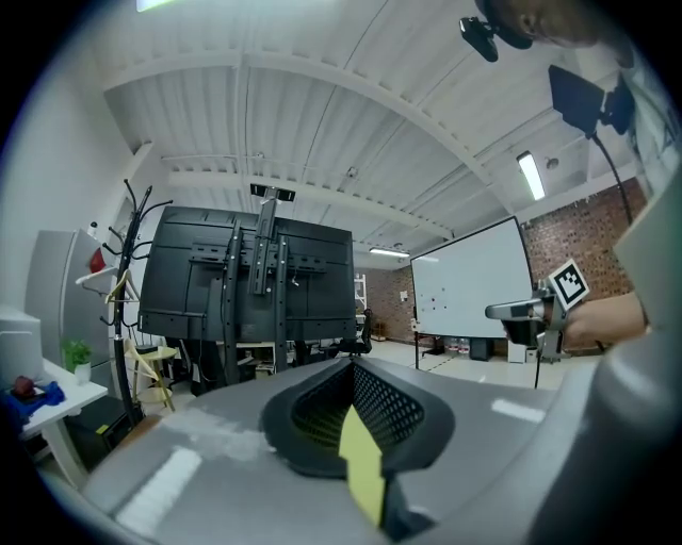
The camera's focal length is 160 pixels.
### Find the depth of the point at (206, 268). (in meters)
0.636 meters

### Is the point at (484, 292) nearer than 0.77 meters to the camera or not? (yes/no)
No

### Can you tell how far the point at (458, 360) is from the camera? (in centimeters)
247.8 centimeters

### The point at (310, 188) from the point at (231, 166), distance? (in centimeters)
112.9 centimeters

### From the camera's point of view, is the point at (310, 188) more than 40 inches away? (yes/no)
Yes

